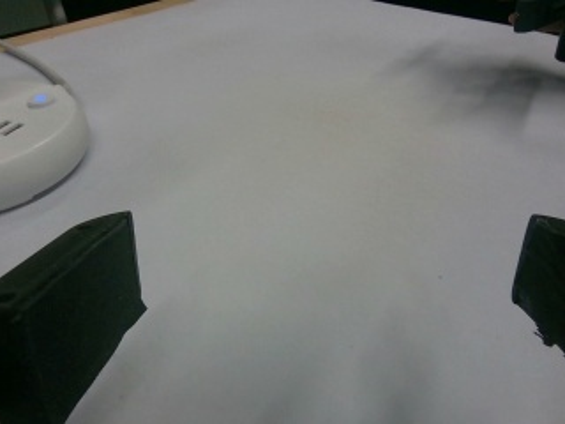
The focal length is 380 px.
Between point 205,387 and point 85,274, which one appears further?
point 205,387

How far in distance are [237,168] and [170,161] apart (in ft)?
0.143

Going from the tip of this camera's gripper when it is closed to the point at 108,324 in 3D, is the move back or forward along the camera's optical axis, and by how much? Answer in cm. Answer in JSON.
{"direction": "back", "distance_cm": 3.4}

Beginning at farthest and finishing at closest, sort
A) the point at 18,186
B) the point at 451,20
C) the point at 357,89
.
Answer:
the point at 451,20, the point at 357,89, the point at 18,186

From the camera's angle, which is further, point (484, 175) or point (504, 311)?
point (484, 175)

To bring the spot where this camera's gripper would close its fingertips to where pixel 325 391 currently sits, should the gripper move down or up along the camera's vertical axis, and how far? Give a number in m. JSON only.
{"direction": "down", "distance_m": 0.060}

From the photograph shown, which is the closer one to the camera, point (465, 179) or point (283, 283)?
point (283, 283)

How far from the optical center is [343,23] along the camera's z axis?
489mm

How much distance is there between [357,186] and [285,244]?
0.067 m

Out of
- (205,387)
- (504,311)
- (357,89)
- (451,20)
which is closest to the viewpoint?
(205,387)

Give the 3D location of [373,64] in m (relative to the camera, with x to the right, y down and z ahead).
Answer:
(0.093, -0.151, 0.388)

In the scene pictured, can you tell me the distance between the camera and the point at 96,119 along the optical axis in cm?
28.3

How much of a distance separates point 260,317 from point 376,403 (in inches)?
2.21

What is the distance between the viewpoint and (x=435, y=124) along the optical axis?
0.976 ft

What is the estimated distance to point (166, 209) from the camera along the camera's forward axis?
0.212 metres

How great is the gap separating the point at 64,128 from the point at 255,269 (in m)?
0.141

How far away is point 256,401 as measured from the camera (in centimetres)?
13.7

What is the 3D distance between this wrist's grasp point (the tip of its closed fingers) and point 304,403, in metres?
0.067

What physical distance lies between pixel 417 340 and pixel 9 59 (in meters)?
0.422

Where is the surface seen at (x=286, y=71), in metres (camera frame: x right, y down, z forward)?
(0.004, -0.134, 0.365)

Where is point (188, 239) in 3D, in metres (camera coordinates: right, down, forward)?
(-0.048, 0.014, 0.196)

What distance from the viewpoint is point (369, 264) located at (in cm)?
18.7

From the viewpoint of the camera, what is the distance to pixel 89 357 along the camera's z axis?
7.2 cm

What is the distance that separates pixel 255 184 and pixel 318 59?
0.720 feet

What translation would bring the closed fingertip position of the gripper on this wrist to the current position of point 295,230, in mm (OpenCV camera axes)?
(-5, 3, 91)

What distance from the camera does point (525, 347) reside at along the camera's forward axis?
156 millimetres

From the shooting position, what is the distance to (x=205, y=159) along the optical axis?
25.0 cm
